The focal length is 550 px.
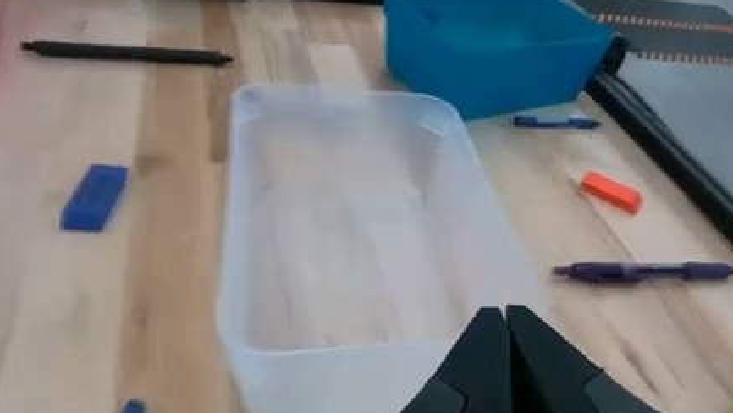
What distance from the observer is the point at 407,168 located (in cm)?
36.7

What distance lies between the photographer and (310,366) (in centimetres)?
19.4

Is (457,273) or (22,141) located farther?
(22,141)

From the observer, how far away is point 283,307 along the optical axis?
28.6 cm

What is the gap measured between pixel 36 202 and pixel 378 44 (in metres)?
0.335

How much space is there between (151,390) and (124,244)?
0.306 feet

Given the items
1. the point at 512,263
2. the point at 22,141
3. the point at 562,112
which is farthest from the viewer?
the point at 562,112

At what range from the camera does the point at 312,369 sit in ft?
0.644

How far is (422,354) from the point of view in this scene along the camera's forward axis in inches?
8.02

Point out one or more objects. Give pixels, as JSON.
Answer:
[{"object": "clear bin", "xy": [347, 259]}]

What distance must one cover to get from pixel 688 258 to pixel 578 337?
0.132 m

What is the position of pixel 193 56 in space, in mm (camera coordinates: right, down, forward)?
(-134, -117, 464)

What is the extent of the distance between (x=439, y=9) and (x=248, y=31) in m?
0.176

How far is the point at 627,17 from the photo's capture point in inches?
134.23

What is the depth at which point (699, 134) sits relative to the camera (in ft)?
7.807

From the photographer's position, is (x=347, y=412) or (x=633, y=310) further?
(x=633, y=310)

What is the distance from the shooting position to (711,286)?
340 mm

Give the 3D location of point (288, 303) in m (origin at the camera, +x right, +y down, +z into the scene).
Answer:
(-0.039, 0.050, 0.288)
